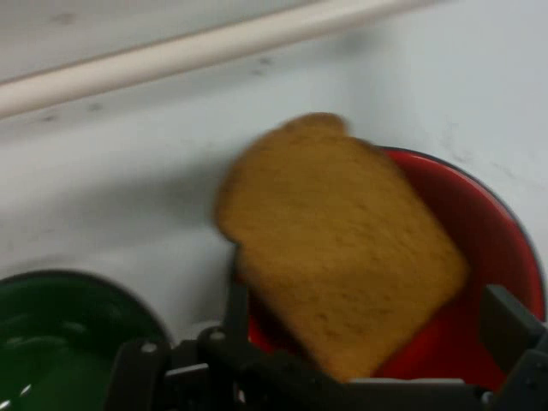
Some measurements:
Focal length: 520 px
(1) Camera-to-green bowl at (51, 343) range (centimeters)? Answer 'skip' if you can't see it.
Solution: 33.0
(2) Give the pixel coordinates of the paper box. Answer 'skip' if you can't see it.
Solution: skip
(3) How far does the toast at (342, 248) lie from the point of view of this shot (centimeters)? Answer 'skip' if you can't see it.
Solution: 26.6
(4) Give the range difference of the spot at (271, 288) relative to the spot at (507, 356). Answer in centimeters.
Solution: 11.3
